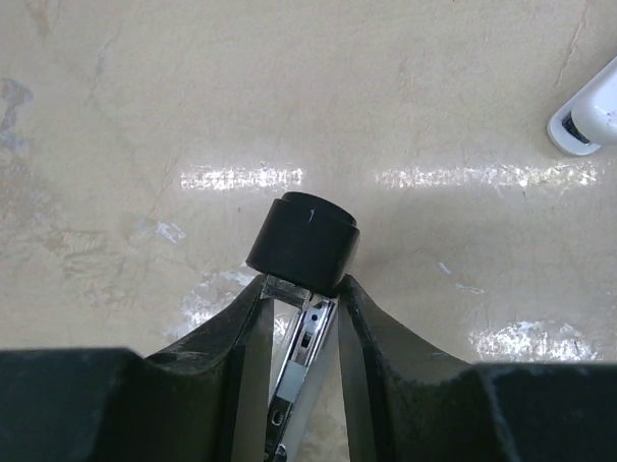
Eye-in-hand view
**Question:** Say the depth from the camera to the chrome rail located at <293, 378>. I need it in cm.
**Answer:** About 16 centimeters

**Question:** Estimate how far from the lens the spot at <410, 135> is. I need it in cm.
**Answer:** About 25 centimeters

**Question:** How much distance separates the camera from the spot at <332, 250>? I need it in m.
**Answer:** About 0.13 meters

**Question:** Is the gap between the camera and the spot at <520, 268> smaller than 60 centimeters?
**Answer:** Yep

